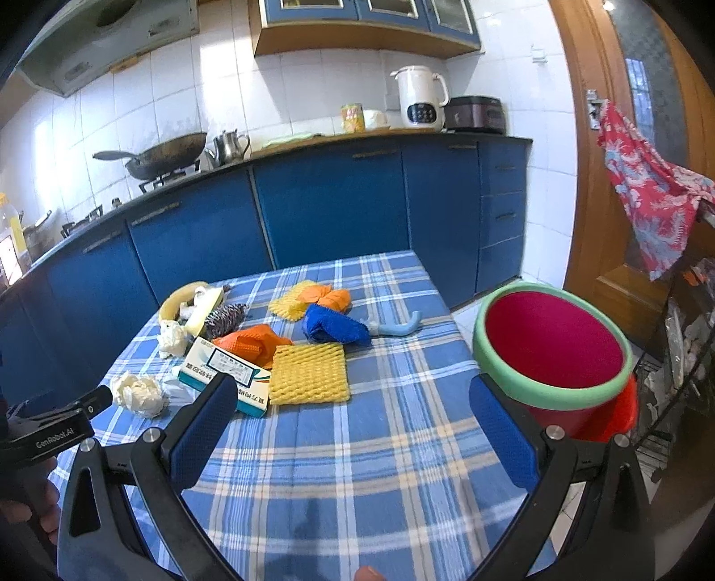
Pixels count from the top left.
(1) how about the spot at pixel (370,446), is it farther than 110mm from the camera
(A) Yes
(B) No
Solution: A
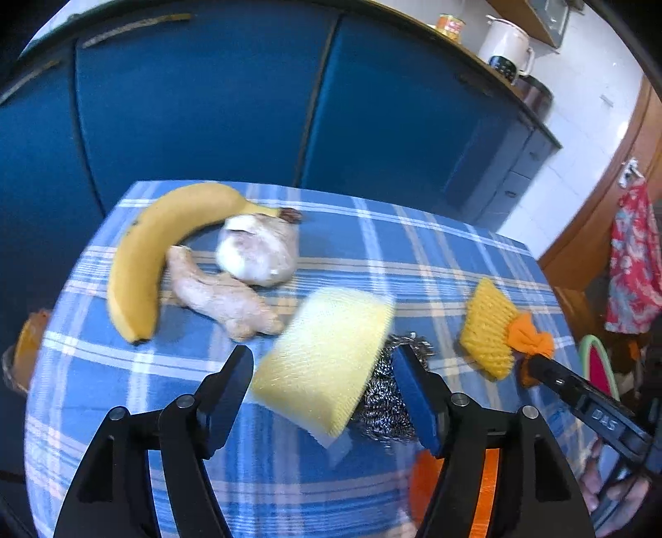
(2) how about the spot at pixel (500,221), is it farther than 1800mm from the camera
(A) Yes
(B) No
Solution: B
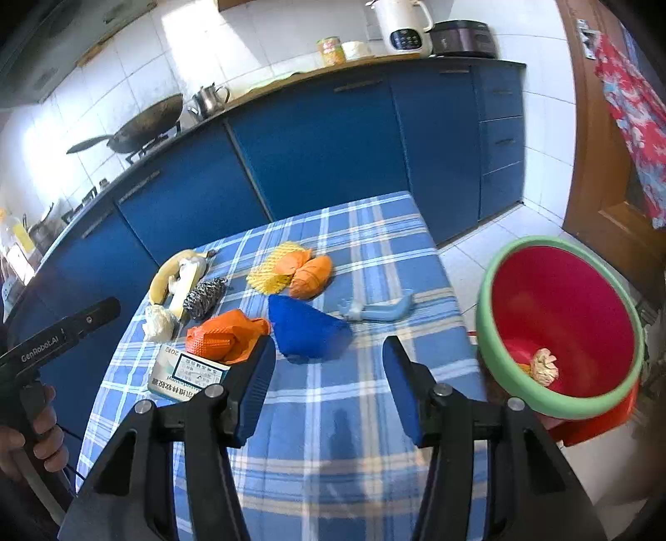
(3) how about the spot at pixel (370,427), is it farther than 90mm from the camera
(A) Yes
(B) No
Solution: A
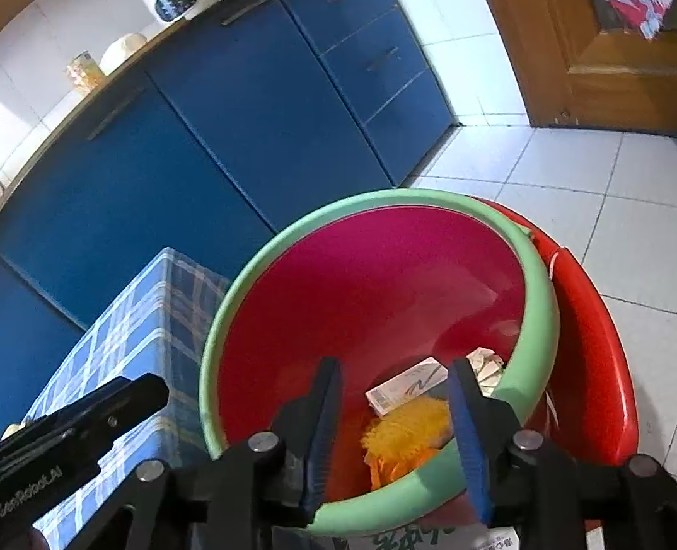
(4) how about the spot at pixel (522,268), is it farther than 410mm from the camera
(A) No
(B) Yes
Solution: A
